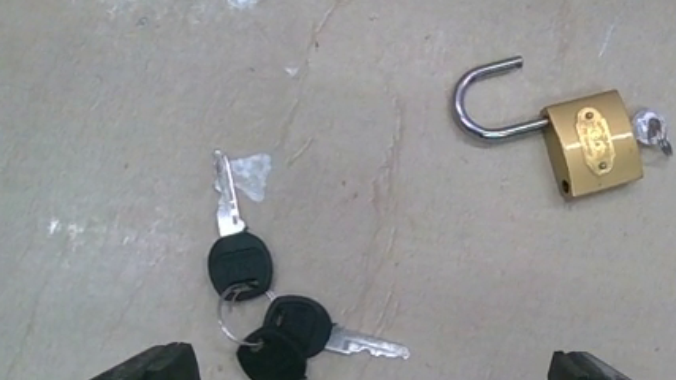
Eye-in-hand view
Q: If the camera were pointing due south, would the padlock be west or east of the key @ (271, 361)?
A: West.
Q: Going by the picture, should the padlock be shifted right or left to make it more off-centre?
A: Right.
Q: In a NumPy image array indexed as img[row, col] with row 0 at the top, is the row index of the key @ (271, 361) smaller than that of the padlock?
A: No.
